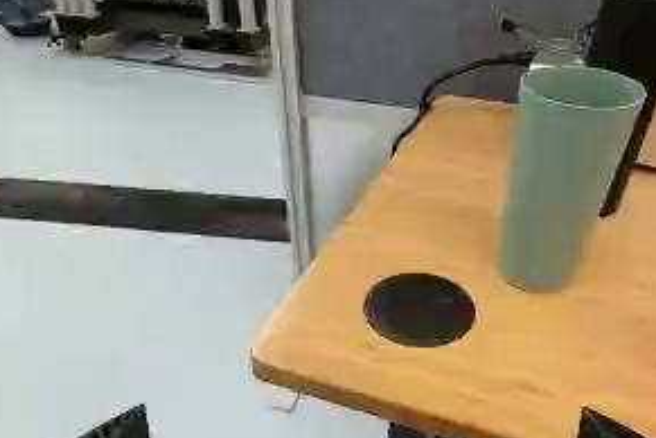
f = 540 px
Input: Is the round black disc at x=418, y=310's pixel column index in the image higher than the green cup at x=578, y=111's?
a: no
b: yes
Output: a
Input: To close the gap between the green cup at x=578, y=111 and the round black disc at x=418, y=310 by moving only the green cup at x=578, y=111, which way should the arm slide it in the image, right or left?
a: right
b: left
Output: b
